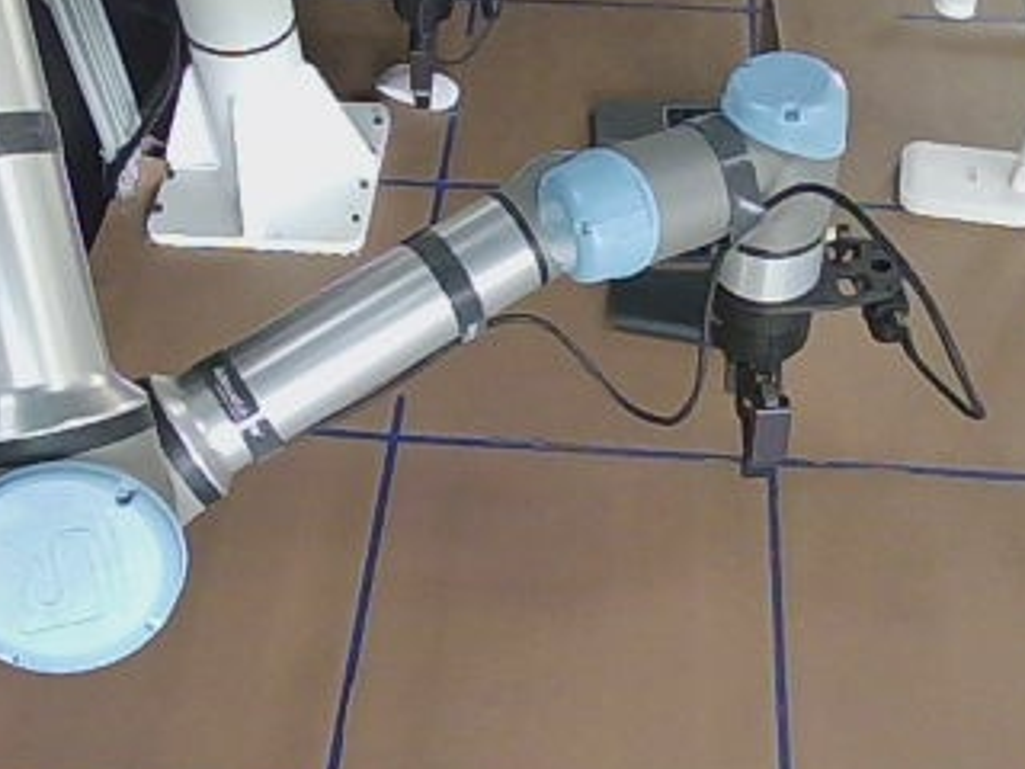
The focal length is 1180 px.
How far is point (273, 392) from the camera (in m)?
0.775
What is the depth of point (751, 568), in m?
1.162
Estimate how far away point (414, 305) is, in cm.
79.3
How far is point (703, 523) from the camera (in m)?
1.193
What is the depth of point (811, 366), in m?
1.312
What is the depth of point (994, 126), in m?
1.554
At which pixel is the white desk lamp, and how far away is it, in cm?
(930, 177), 145.8 cm
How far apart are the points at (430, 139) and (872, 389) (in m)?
0.657
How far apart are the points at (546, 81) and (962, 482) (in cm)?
79.3
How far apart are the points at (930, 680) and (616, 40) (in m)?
1.013
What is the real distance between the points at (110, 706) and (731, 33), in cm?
122.1
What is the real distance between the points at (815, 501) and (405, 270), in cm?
57.6
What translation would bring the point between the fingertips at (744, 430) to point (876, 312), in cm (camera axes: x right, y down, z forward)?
6.9, -7.7, -13.7
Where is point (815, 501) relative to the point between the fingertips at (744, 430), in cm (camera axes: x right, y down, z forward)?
11.2, 6.1, 24.2
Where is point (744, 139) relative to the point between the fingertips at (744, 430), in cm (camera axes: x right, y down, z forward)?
-4.2, -16.4, -25.3
